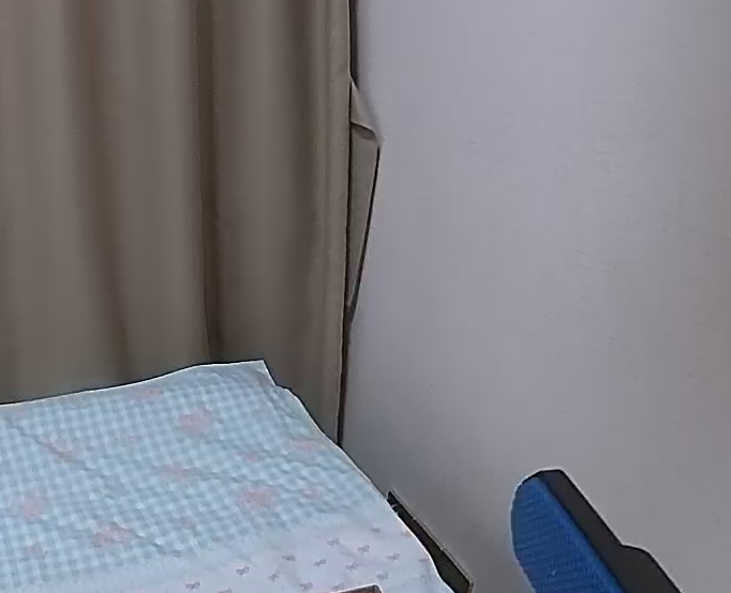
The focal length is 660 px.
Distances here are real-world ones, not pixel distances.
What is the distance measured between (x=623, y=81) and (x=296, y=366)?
801mm

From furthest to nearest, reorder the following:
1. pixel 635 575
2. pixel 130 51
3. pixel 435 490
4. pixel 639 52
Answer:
pixel 435 490, pixel 130 51, pixel 639 52, pixel 635 575

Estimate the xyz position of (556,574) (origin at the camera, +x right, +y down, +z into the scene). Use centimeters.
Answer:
(3.5, 4.8, 10.5)

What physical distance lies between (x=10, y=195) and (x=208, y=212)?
0.327 metres

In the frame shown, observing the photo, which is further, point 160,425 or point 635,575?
point 160,425

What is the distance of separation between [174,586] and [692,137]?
0.715 meters

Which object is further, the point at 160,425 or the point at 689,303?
the point at 160,425

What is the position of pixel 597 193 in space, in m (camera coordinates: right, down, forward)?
(0.251, -0.107, 0.667)

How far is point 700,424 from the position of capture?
1.939ft

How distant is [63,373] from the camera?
3.188 ft

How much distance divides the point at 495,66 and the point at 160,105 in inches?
18.66

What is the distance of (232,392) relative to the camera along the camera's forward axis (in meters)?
0.999

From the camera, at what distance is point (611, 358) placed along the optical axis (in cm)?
68.6

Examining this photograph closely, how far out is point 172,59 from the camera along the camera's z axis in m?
0.854

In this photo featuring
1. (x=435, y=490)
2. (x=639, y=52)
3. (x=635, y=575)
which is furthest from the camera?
(x=435, y=490)

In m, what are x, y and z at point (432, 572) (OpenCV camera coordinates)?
(0.091, 0.326, 0.738)

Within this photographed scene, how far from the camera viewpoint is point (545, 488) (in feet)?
0.367

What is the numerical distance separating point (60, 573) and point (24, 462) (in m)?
0.200

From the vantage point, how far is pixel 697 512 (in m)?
0.598

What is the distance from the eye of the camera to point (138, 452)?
85.6 cm

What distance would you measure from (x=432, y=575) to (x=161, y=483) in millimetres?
373

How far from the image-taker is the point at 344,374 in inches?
47.46

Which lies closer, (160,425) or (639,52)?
(639,52)
